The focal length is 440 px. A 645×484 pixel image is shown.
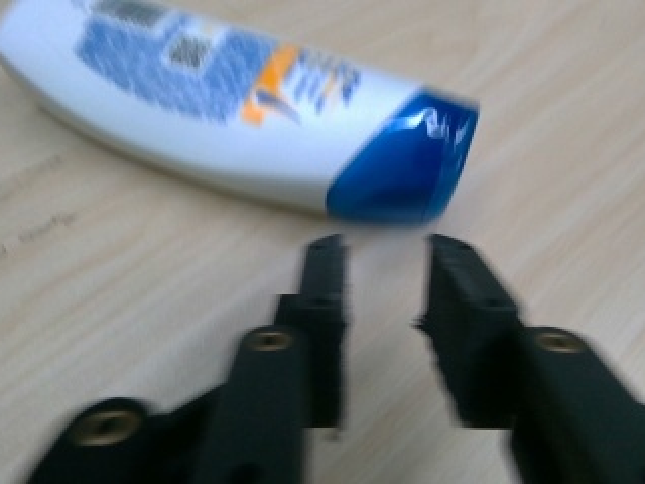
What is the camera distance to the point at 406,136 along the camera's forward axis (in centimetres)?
13.2

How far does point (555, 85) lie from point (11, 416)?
0.242 meters

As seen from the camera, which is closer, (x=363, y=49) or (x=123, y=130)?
(x=123, y=130)

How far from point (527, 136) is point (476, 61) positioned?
0.049m

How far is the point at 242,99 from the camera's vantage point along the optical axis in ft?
0.460

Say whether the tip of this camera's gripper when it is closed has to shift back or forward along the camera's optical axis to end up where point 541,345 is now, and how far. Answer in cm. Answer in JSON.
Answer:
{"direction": "back", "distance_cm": 4.7}

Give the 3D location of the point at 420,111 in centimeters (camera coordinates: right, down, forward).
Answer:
(3.0, -4.0, 13.3)

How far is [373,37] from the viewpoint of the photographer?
212mm

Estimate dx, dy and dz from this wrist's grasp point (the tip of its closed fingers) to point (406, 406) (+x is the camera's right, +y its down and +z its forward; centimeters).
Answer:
(0.9, 4.1, 1.6)

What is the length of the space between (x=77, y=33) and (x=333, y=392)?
0.486ft

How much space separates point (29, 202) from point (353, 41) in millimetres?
153

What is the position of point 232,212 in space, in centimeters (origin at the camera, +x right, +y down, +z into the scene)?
(-3.2, -1.1, 16.1)

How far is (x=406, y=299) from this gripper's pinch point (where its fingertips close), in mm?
37

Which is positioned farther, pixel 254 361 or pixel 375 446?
pixel 375 446

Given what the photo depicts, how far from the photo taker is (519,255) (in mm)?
154

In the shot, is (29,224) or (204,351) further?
(29,224)

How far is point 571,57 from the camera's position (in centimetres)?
20.8

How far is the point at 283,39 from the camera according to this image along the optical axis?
0.686ft

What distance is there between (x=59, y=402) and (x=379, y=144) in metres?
0.120

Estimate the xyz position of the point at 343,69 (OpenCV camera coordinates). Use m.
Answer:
(0.007, -0.056, 0.141)

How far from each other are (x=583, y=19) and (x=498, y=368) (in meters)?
0.232

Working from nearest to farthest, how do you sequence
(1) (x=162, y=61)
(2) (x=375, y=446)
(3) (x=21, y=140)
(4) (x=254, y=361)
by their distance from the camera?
1. (4) (x=254, y=361)
2. (2) (x=375, y=446)
3. (1) (x=162, y=61)
4. (3) (x=21, y=140)

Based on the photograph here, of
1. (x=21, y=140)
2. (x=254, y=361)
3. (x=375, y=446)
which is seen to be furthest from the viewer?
(x=21, y=140)

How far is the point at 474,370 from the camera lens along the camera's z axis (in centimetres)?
7.5

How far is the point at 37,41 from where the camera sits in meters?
0.153

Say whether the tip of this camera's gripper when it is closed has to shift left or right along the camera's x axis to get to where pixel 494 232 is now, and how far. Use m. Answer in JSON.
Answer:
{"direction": "right", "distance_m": 0.047}

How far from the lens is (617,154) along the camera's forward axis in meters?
0.178
